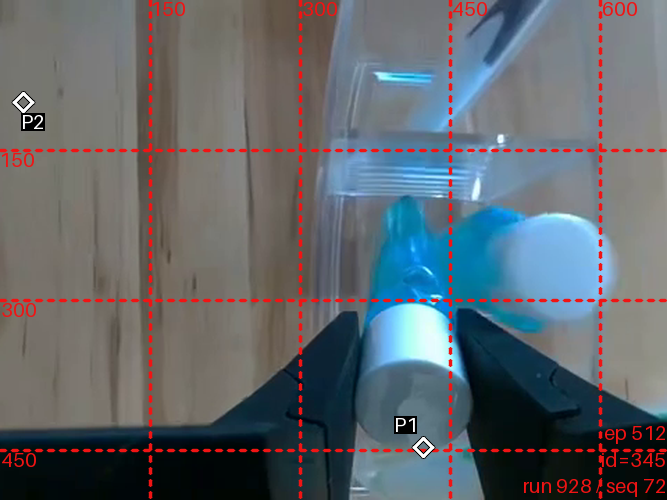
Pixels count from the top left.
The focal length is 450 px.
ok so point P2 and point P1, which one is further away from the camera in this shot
Point P2 lies farther out.
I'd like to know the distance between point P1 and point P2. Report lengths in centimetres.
Looks like 19.8 cm.
